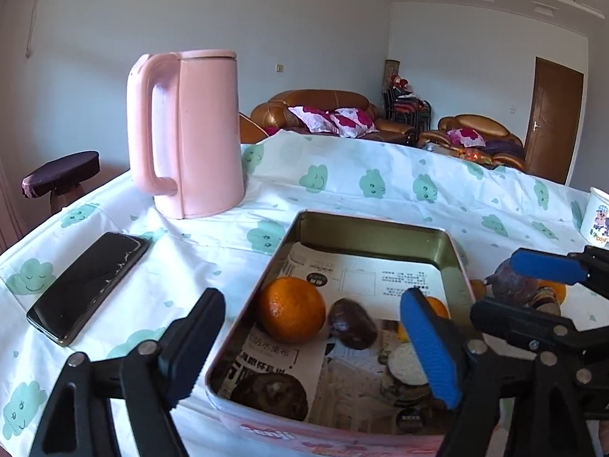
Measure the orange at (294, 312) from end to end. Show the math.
Physical size ≈ 4.5 cm
Endpoints: (270, 282), (313, 336)
Size in pixels = √((313 − 270)² + (336 − 282)²) = 69 px
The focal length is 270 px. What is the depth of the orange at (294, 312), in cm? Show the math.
Distance from the camera = focal length × physical size / size in pixels = 270 × 4.5 / 69 = 17.6 cm
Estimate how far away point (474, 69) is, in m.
3.242
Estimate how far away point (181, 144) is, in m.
0.291
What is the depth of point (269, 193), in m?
0.380
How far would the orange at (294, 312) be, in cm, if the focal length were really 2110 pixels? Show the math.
Distance from the camera = focal length × physical size / size in pixels = 2110 × 4.5 / 69 = 137.6 cm
